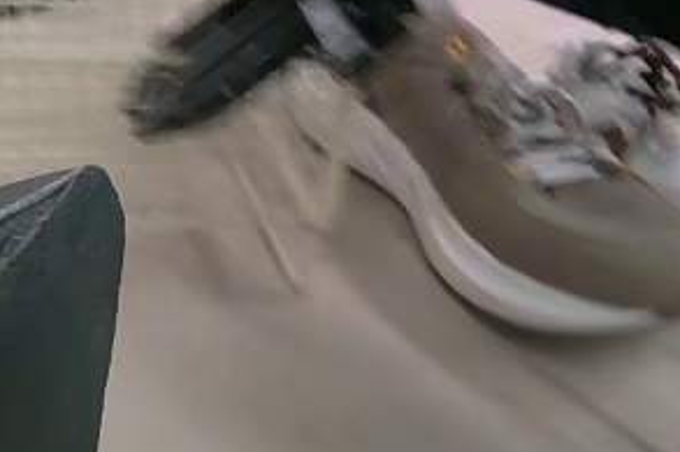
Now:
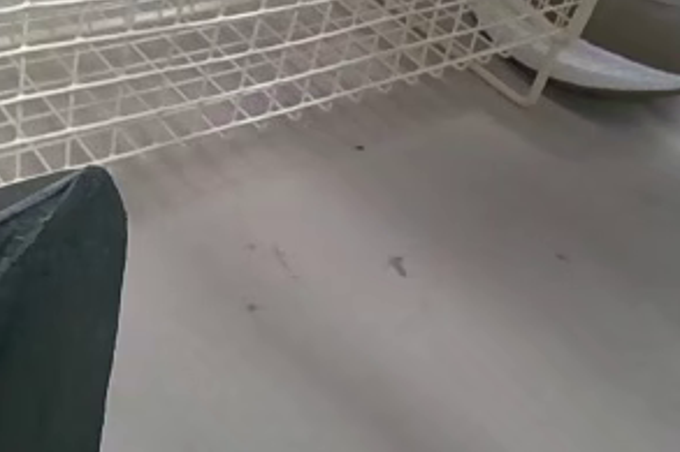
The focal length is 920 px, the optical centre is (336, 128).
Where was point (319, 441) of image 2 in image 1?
out of view
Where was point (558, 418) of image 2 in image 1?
out of view
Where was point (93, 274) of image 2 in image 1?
on the gripper
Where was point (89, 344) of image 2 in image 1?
on the gripper
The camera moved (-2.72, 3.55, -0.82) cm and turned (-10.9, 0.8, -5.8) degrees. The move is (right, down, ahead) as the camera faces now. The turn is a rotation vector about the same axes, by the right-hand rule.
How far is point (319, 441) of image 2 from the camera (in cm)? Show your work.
Same point in image 1: out of view, so can't triangulate
Depth: about 21.4 cm
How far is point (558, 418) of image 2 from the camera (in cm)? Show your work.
Same point in image 1: out of view, so can't triangulate
Depth: about 23.7 cm
